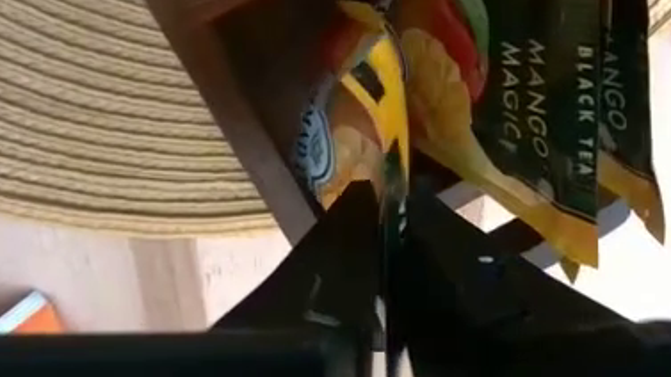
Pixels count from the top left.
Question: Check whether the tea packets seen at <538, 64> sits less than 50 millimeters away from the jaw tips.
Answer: yes

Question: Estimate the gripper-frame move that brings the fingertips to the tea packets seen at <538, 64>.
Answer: 26 millimeters to the right, 27 millimeters up and 8 millimeters forward

